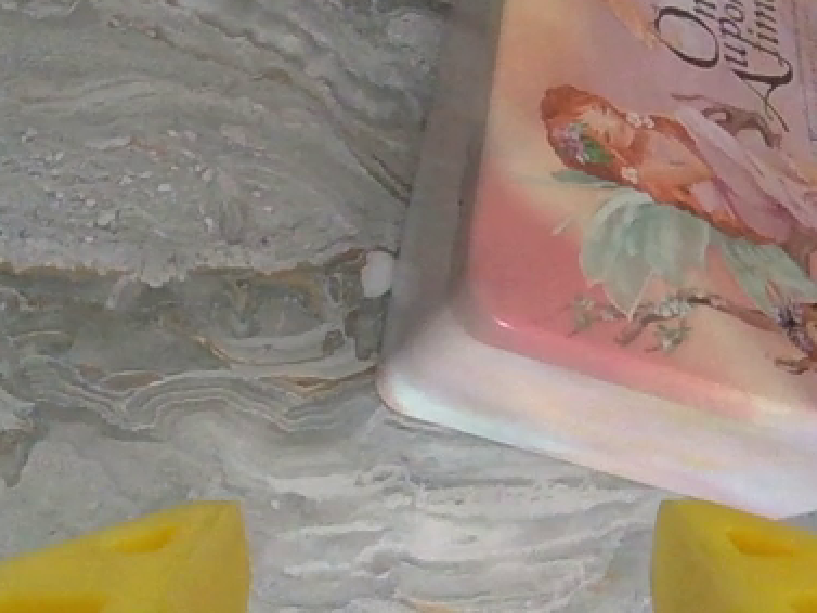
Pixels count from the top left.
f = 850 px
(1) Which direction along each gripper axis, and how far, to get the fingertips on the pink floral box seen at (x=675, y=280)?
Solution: Right by 64 millimetres, down by 45 millimetres and forward by 143 millimetres.
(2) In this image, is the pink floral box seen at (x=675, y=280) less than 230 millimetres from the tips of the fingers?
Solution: Yes.
